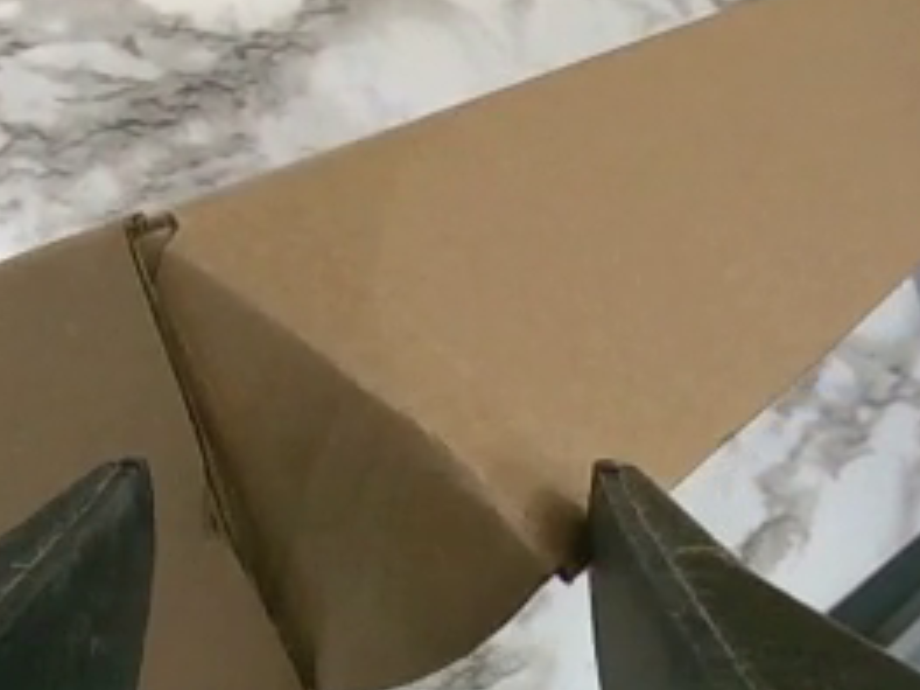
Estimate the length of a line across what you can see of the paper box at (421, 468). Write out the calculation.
True size ~ 6.6 cm
Edge pixels: (315, 160), (481, 643)
Size in pixels = sqrt((481 - 315)**2 + (643 - 160)**2) = 511 px
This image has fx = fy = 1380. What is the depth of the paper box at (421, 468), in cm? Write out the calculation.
Distance from the camera = focal length * true size / size in pixels = 1380 * 6.6 / 511 = 17.8 cm
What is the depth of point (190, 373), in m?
0.17
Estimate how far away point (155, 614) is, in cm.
18.4
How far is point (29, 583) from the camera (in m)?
0.11
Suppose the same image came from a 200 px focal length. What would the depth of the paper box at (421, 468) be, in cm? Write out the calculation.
Distance from the camera = focal length * true size / size in pixels = 200 * 6.6 / 511 = 2.6 cm
